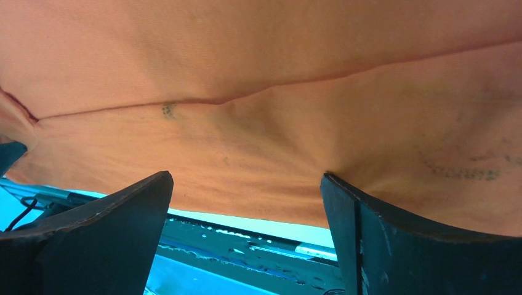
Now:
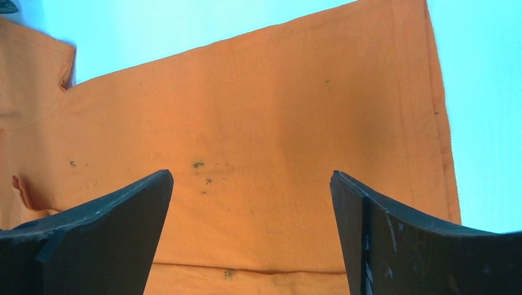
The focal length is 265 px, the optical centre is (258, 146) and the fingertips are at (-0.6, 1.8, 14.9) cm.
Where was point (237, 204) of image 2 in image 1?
out of view
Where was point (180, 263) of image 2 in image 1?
[111, 107]
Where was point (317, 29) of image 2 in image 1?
out of view
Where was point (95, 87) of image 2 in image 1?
out of view
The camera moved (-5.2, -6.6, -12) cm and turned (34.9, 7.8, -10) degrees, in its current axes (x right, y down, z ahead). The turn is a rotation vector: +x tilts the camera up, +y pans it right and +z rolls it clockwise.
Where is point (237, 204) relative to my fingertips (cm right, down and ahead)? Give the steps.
Same point in image 1: out of view, so can't triangulate
Depth ≈ 25.3 cm
Right of the camera = (x - centre x) × depth / focal length = (237 - 258) × 25.3 / 265 = -2.0 cm
Down from the camera = (y - centre y) × depth / focal length = (204 - 146) × 25.3 / 265 = 5.5 cm
Offset = (right, down, depth) - fingertips = (-2.0, 5.5, 25.3) - (-0.6, 1.8, 14.9) = (-1.4, 3.7, 10.4) cm
Would the fingertips close on that exact spot? no
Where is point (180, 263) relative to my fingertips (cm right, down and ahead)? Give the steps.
Same point in image 1: (111, 107)
Lens distortion: small
With the camera's turn undone = (111, 107) rotated by (-34.9, -7.8, 10) degrees = (41, 247)
Disparity in x = 41 - 180 = -139 px
Pixels from centre = 41 - 258 = -217 px
Depth = (focal length × move right - pixels from centre × move ahead) / disparity = (265 × (-5.2) - (-217) × (-12)) / (-139) = (-1378 - 2604) / (-139) = -3982 / (-139) = 28.6 cm
Right of the camera ≈ -8.5 cm
Down from the camera ≈ 12.9 cm
Offset = (right, down, depth) - fingertips = (-8.5, 12.9, 28.6) - (-0.6, 1.8, 14.9) = (-7.9, 11.1, 13.7) cm
Would the fingertips close on that exact spot? no
